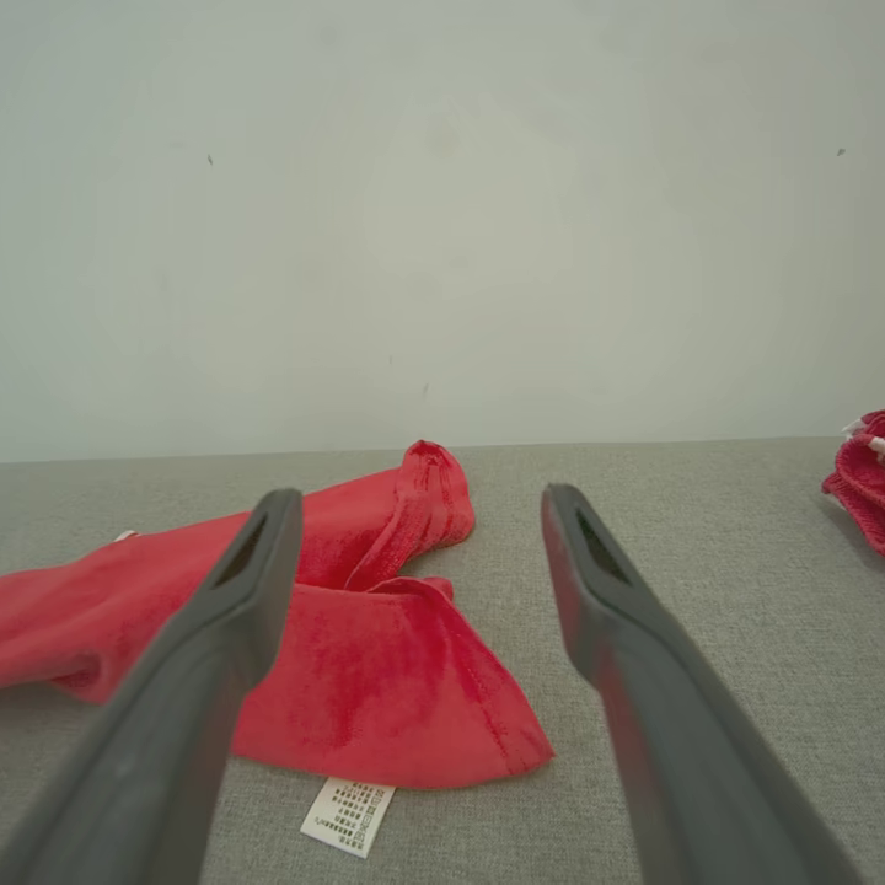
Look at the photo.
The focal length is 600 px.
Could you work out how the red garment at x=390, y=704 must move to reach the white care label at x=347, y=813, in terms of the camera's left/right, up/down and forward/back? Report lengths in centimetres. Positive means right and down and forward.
-1.5, 3.5, -1.1
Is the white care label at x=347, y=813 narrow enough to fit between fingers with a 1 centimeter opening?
No
